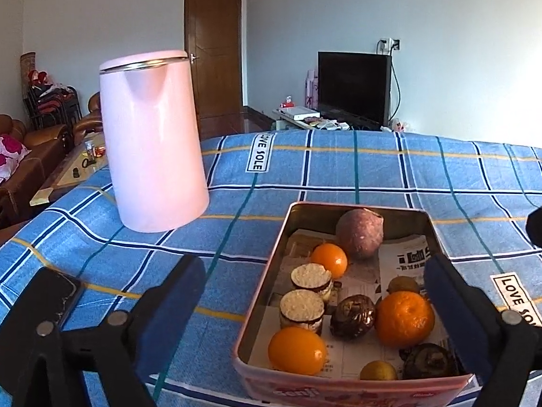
The distance separating the pink kettle seen at (x=153, y=142) and the purple round fruit seen at (x=360, y=233) is roughly 24.5 cm.
The image puts the pink tin at a depth of 12.9 cm.
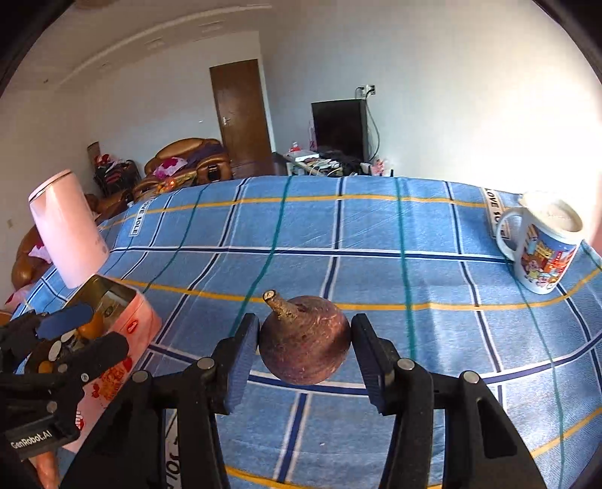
The image puts the dark brown fruit at a depth of 10.0 cm.
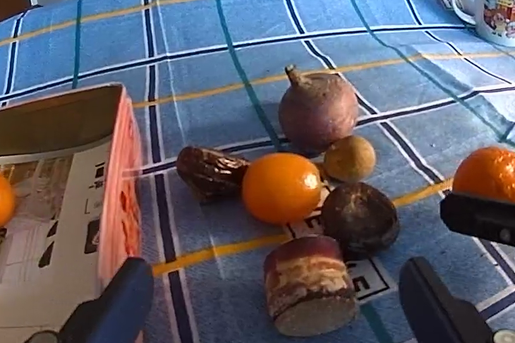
The image puts the pink tin at a depth of 17.2 cm.
